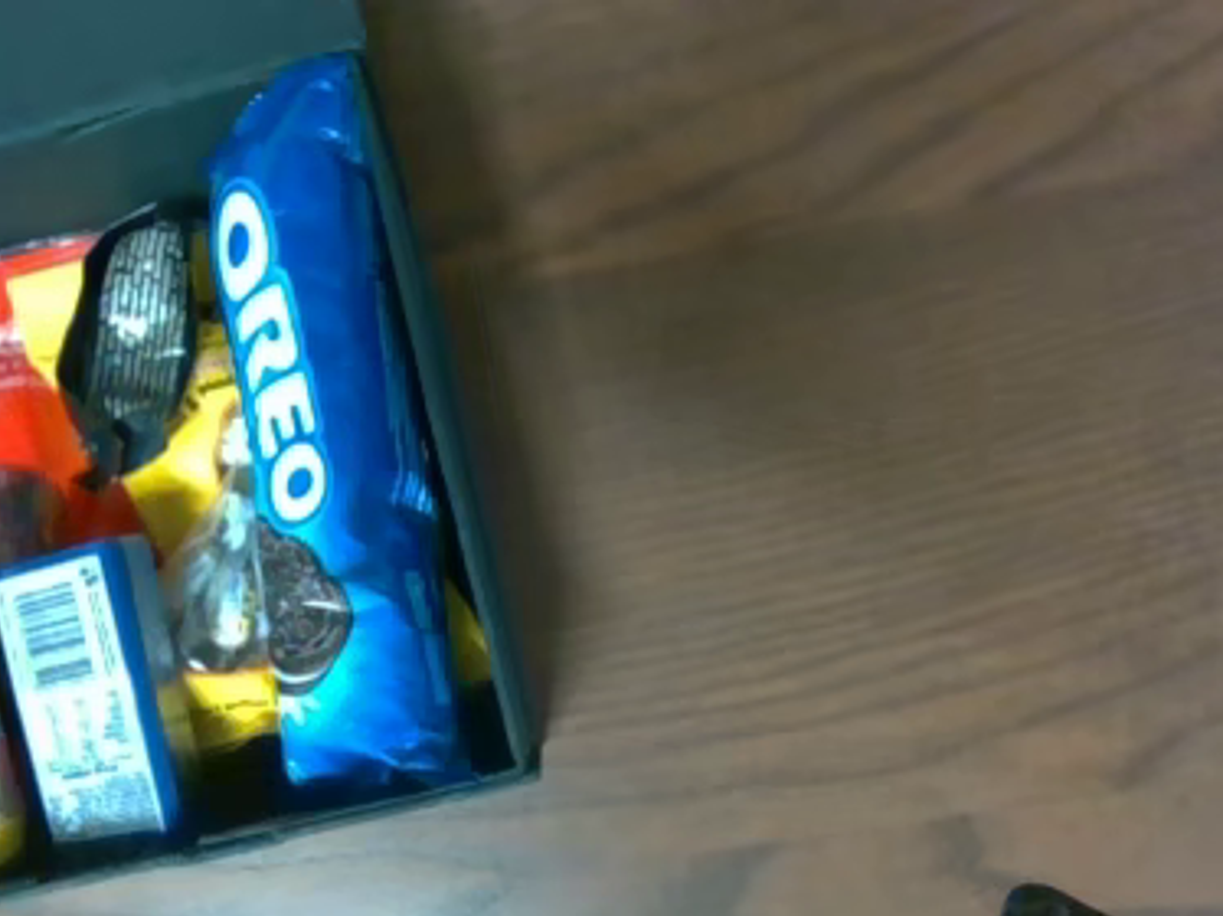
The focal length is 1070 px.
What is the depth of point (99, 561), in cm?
25.0
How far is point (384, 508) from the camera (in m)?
0.241
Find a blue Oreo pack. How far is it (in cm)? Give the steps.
Location: (351, 554)
Endpoints: (281, 76), (381, 782)
Size in pixels = √((381 - 281)² + (782 - 76)²) = 713 px
Physical size ≈ 16.6 cm
Depth = focal length × physical size / size in pixels = 1070 × 16.6 / 713 = 24.9 cm
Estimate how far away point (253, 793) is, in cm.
25.7
